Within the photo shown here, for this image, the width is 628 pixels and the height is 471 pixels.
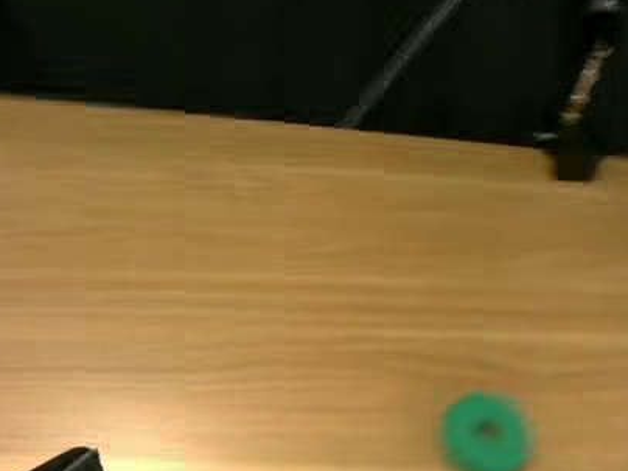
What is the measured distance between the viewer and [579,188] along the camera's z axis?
1.874ft

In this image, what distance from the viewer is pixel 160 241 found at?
493mm

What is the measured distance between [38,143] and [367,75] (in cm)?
33.2

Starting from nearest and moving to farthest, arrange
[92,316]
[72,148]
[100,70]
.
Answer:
[92,316], [72,148], [100,70]

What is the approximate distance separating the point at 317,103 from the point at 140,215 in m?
0.271

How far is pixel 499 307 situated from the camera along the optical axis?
18.27 inches

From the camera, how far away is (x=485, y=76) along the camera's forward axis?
685 millimetres

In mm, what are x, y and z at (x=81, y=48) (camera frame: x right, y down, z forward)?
(-240, -193, 679)

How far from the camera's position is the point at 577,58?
25.66 inches

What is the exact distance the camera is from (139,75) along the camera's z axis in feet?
2.280

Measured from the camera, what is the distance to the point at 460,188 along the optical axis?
56.0 centimetres

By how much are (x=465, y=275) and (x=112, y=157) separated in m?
0.322

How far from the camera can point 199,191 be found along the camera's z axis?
0.536 meters

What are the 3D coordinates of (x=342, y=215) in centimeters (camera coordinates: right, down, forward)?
(2.6, -1.7, 52.7)

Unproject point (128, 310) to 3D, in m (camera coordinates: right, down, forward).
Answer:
(-0.130, 0.054, 0.446)

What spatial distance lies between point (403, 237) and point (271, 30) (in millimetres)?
276

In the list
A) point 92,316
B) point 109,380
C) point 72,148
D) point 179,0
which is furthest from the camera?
point 179,0

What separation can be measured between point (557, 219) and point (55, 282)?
418 mm

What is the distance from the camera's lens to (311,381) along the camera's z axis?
41.2 cm

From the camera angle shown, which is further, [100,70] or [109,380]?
[100,70]

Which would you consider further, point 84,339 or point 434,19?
point 434,19

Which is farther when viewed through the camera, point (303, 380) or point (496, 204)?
point (496, 204)

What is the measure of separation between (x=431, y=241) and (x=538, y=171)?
16.0 centimetres
